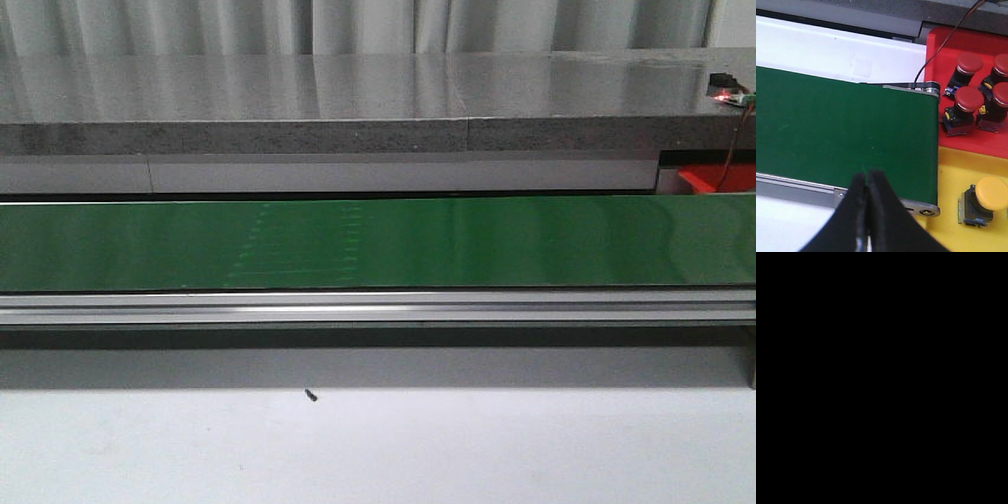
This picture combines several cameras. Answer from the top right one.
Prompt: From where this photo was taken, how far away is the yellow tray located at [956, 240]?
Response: 34.6 cm.

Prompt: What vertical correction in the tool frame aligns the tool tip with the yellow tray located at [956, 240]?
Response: Down: 18.9 cm.

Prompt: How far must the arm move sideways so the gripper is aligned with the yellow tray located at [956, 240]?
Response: Right: 10.3 cm.

